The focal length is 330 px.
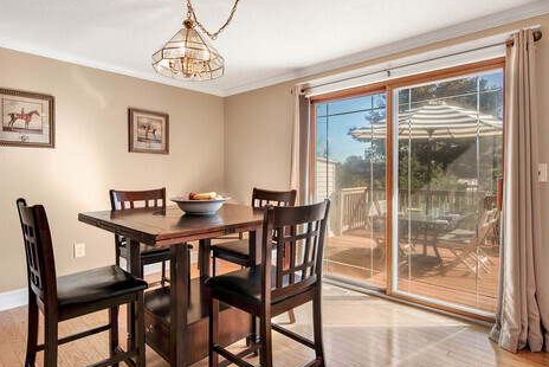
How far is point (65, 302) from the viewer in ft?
4.64

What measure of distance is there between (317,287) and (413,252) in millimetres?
1773

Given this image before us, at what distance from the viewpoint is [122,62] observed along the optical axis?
3.40 meters

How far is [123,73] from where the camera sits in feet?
11.8

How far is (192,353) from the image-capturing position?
1.89 m

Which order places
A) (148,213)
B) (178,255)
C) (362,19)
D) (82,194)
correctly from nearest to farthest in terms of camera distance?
(178,255)
(148,213)
(362,19)
(82,194)

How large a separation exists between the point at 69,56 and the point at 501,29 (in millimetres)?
3770

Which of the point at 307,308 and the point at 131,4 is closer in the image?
the point at 131,4

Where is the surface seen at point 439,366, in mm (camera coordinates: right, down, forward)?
(1001, 1119, 2160)

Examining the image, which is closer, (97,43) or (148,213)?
(148,213)

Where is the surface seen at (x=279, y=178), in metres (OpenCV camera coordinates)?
(0.05, -0.07, 4.03)

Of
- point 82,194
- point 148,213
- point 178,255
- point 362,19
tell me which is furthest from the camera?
point 82,194

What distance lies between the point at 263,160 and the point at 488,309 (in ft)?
8.71

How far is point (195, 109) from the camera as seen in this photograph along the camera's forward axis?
436 cm

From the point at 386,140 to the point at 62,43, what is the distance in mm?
3156

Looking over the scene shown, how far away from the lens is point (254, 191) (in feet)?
9.87

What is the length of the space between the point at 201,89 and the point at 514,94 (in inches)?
132

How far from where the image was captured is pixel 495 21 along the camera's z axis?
8.48 feet

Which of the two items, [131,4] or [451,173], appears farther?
[451,173]

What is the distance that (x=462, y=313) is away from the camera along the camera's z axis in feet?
9.51

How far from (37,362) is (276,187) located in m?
2.75

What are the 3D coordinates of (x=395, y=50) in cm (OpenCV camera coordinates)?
(109, -122, 308)

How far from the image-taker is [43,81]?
2991 mm
